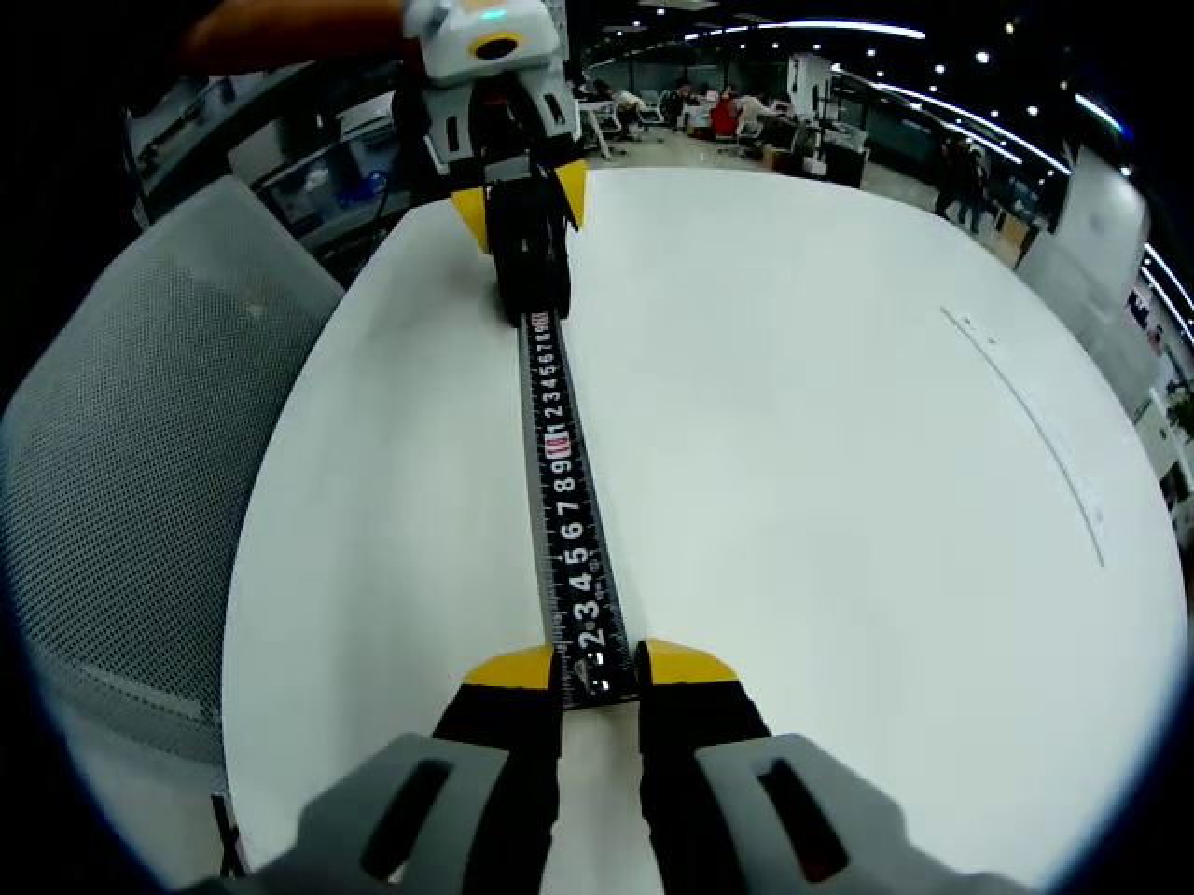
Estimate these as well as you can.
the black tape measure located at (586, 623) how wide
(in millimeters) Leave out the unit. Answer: 24
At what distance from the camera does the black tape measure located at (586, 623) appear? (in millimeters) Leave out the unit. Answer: 121
